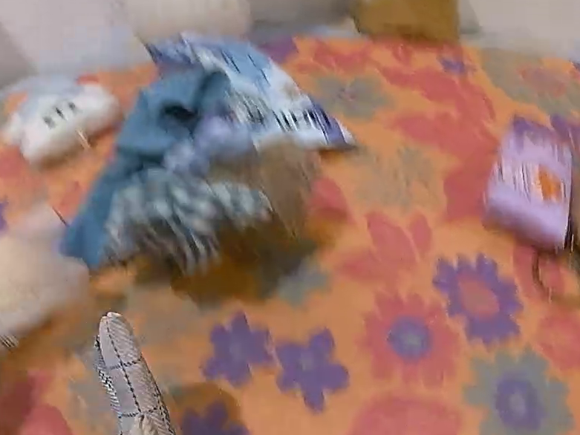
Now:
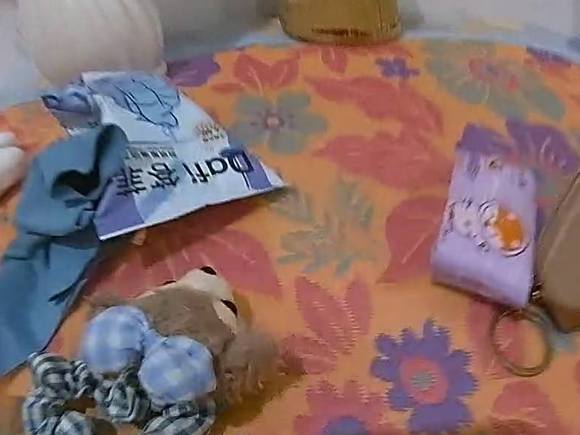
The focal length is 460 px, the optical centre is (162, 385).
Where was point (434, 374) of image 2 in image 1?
[486, 297]
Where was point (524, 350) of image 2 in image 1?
[564, 284]
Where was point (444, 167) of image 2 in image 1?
[495, 144]
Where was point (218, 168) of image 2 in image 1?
[302, 123]
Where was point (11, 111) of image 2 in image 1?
[100, 73]
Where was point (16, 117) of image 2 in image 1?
[106, 77]
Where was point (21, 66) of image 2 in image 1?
[111, 36]
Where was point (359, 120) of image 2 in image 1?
[422, 103]
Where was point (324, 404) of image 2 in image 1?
[392, 310]
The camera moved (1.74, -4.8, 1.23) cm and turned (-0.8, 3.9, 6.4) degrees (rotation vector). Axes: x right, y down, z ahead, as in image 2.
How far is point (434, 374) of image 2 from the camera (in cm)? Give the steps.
Match in image 1: (486, 297)
Lens distortion: too large to triangulate
Estimated depth: about 14.5 cm
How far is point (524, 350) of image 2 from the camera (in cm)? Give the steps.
Match in image 1: (564, 284)
Lens distortion: too large to triangulate
Estimated depth: about 13.4 cm
